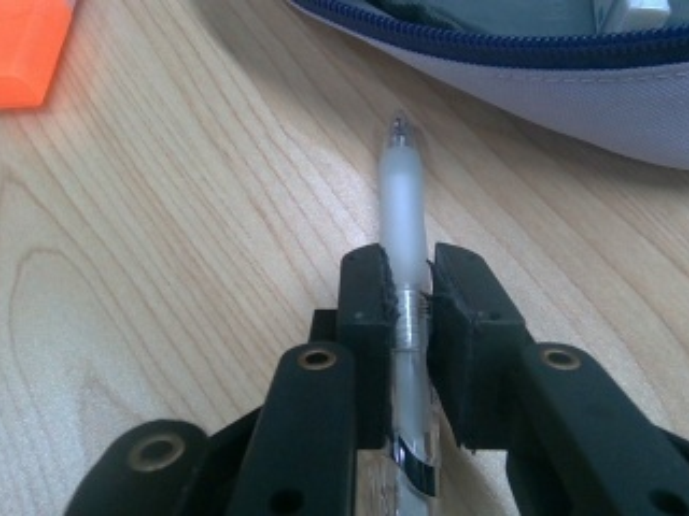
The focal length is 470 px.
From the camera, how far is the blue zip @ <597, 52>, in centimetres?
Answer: Maybe 9.1 cm.
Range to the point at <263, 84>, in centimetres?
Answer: It's roughly 14.8 cm from the lens.
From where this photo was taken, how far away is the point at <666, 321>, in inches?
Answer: It's 4.2 in away.
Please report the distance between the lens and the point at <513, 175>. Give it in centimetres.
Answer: 12.7 cm from the camera.
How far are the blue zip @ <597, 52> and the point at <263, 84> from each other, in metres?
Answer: Around 0.096 m, point to point.
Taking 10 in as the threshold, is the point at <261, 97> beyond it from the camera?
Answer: No.
